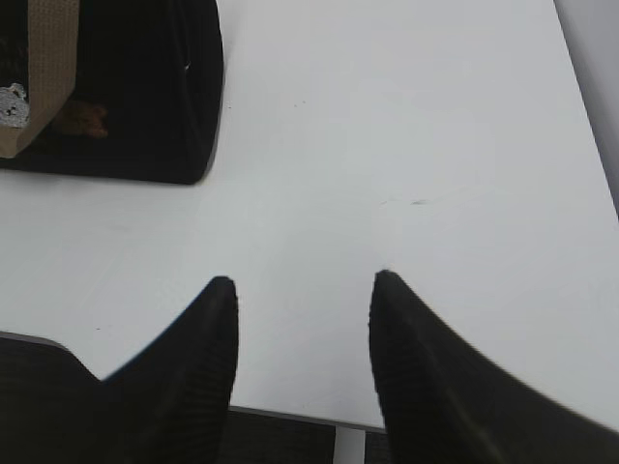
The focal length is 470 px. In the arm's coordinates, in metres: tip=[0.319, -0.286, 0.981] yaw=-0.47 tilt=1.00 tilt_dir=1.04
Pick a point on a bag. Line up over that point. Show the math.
Bag: pixel (138, 120)
Going straight down, the gripper lands at: (272, 436)
Gap right in the image ≈ -0.098 m
Gap up in the image ≈ 0.189 m
Image right, in the arm's axes = (cos(yaw), sin(yaw)) = (cos(-0.47), sin(-0.47)) = (0.892, -0.453)
Image up, in the arm's axes = (-sin(yaw), cos(yaw)) = (0.453, 0.892)
Move = gap right × image right + gap up × image up = -0.098 × (0.892, -0.453) + 0.189 × (0.453, 0.892) = (-0.002, 0.213) m
Goal = tip + move = (0.319, -0.286) + (-0.002, 0.213) = (0.317, -0.073) m
Distance to move = √((-0.002)² + 0.213²) = 0.213 m
Lined up already (within 0.02 m)? 0.213 ≥ 0.02, so no
